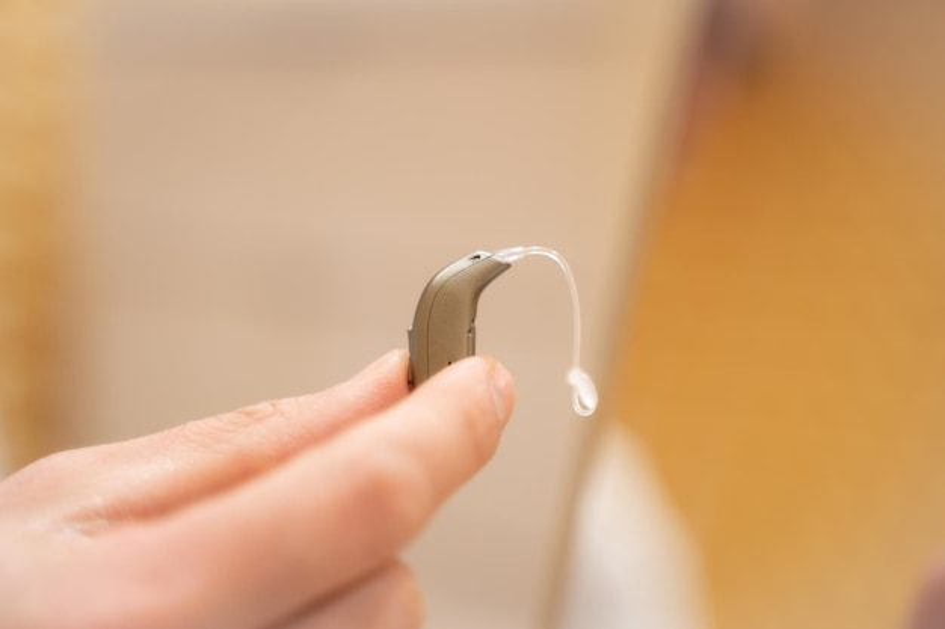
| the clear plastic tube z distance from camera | 21.0 centimetres. |
